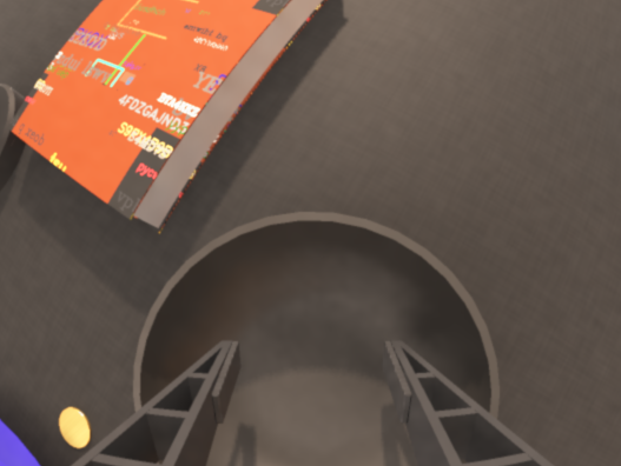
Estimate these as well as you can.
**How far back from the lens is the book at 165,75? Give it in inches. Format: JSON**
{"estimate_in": 6.5}

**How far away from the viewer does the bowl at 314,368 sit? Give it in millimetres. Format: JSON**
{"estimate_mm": 149}

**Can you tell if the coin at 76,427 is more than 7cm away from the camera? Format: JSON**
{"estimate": true}

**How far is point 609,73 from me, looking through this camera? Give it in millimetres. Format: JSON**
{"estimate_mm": 168}

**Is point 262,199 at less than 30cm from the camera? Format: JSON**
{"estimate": true}

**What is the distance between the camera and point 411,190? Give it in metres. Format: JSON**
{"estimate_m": 0.166}

